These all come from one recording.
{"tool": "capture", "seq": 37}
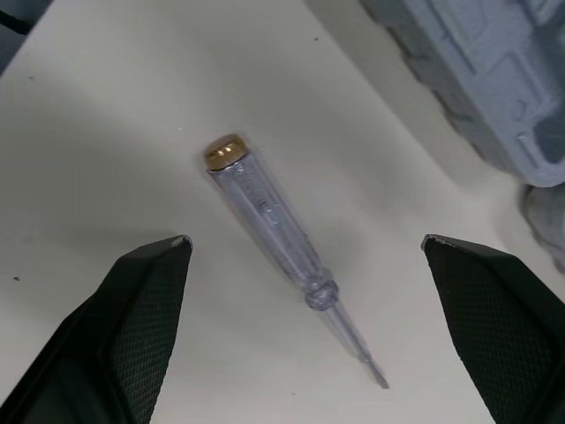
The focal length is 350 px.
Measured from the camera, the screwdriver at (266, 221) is 111 mm away.
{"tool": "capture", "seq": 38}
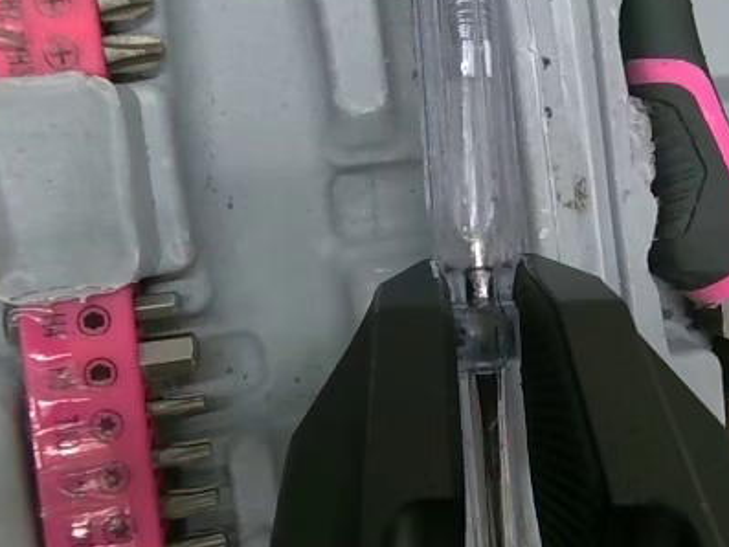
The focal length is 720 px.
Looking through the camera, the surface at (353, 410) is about 72 mm away.
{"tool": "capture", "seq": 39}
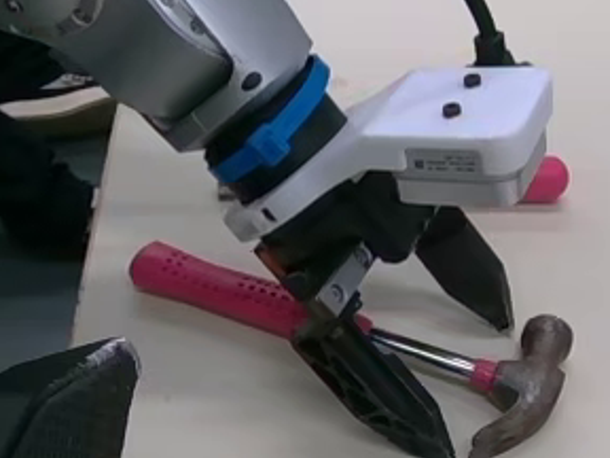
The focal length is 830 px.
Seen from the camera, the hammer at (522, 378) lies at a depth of 303 mm.
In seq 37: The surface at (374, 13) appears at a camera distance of 93 mm.
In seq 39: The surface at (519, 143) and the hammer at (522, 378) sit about 105 mm from each other.
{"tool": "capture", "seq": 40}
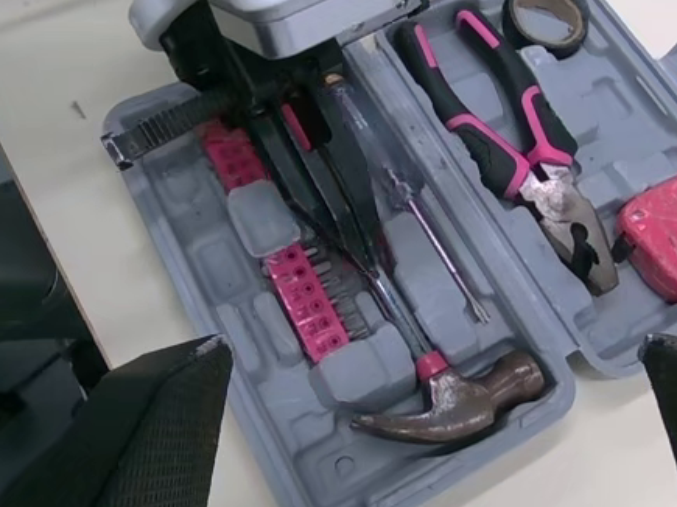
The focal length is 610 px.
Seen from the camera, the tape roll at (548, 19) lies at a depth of 310 mm.
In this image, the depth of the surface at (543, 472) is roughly 226 mm.
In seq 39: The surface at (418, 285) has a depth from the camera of 361 mm.
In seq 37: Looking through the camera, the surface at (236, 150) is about 101 mm away.
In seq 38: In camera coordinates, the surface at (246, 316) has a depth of 118 mm.
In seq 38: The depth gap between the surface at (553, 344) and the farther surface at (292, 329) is 43 mm.
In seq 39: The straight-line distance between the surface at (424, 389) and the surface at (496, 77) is 113 mm.
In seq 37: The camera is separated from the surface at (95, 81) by 89 mm.
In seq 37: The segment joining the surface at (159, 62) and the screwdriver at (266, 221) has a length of 54 mm.
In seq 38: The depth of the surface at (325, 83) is 117 mm.
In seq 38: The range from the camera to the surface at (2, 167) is 104 mm.
